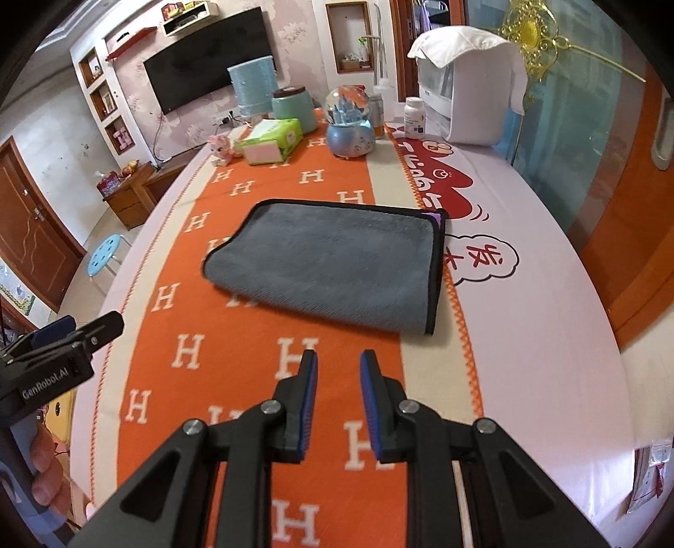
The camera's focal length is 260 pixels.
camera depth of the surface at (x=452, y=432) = 67 millimetres.
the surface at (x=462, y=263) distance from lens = 303 millimetres.
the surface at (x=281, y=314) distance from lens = 295 millimetres.
